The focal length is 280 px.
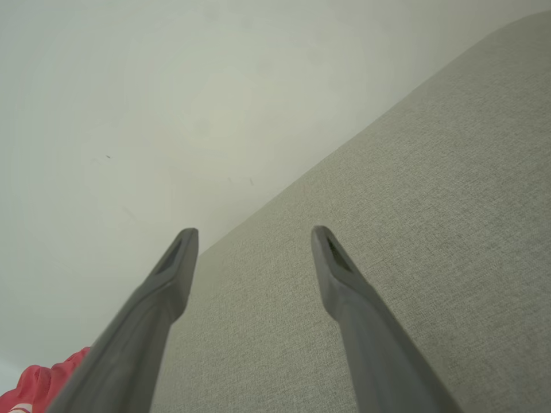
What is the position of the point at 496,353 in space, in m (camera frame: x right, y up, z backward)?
(0.116, -0.077, -0.141)

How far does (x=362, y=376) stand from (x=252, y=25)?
0.568 metres

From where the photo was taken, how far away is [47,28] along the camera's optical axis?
49.5cm

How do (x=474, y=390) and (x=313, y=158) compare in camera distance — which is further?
(x=313, y=158)

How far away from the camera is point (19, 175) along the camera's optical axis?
0.610 meters

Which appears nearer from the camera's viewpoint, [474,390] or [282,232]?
[474,390]

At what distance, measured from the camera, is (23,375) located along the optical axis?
0.455 metres

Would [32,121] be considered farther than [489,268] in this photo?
Yes

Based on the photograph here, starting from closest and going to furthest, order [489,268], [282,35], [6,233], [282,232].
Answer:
[489,268] < [282,232] < [282,35] < [6,233]

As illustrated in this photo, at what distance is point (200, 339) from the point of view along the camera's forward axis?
0.313 m

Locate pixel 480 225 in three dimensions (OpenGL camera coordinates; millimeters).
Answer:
(142, -13, -196)

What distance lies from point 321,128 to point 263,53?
17.5cm

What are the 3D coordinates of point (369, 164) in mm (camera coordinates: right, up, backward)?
(110, 48, -336)

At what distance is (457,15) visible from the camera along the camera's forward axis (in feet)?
1.651

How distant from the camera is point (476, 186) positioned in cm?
22.1

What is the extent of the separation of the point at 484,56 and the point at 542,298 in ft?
1.097

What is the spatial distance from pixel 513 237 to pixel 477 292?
44 mm

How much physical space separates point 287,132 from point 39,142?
523 mm

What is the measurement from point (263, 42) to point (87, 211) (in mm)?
538

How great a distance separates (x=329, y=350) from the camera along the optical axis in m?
0.201

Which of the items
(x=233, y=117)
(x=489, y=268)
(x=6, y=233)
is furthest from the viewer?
(x=6, y=233)

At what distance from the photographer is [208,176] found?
622mm

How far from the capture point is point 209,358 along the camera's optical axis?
0.916 ft
